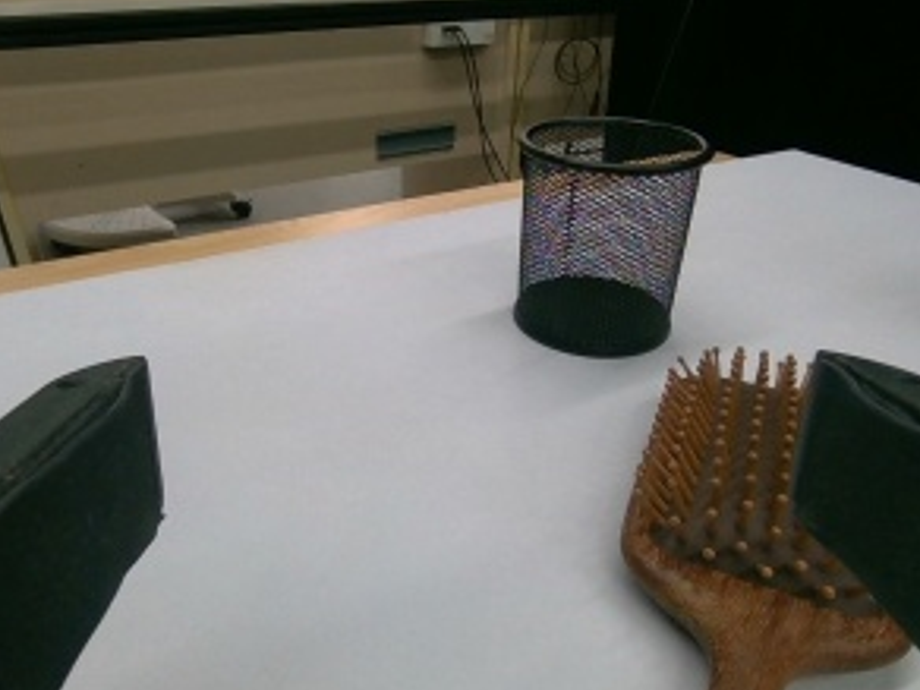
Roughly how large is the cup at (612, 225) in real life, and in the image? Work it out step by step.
Real span ≈ 12.4 cm
Edge pixels: (608, 355), (617, 119)
Span in pixels = √((617 − 608)² + (355 − 119)²) = 236 px
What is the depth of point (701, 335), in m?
0.356
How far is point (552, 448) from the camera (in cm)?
27.6
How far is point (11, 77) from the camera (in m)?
1.196
